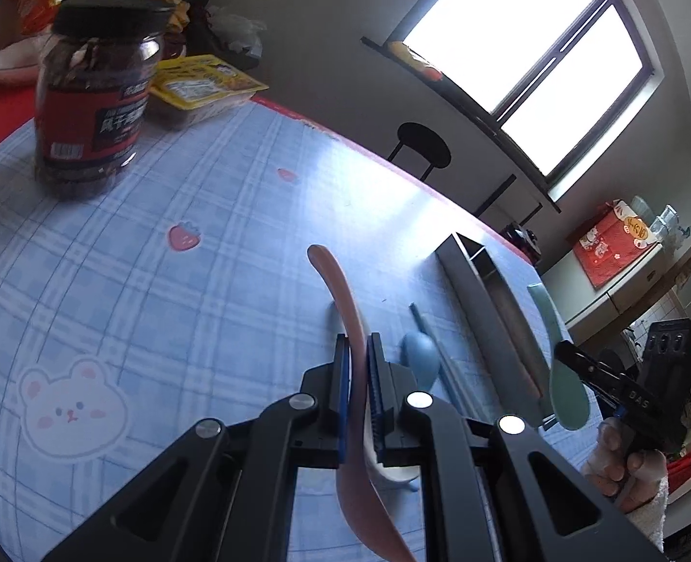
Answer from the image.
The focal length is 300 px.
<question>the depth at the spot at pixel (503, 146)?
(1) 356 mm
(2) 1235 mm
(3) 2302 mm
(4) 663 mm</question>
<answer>2</answer>
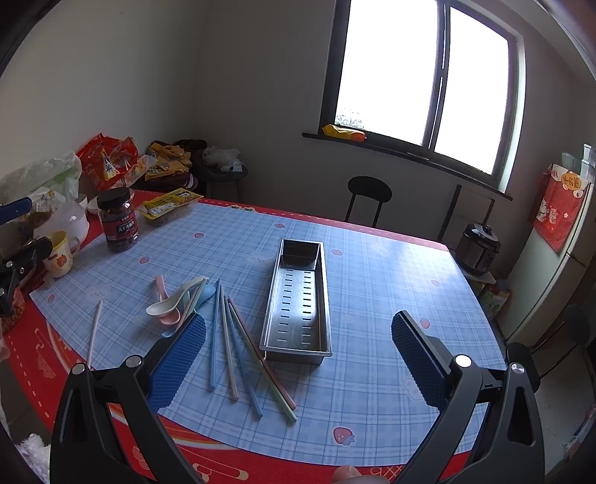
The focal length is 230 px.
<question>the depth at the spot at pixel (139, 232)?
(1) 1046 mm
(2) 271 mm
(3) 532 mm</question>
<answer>3</answer>
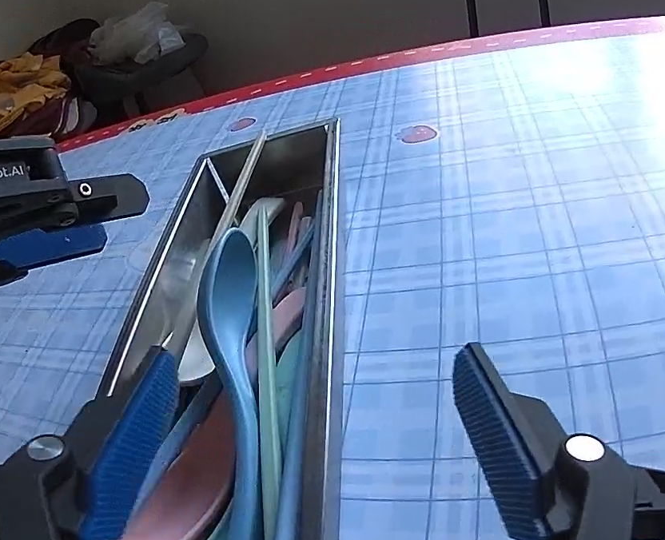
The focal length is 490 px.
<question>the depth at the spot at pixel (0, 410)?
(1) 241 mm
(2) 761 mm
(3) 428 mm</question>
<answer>1</answer>
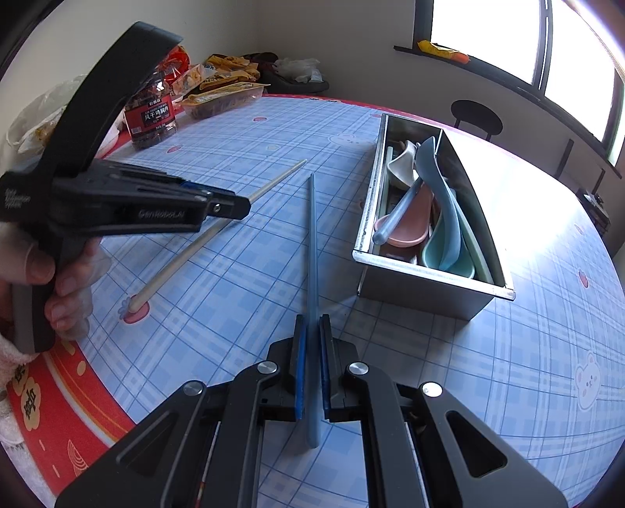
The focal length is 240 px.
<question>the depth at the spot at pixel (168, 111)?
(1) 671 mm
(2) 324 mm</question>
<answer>2</answer>
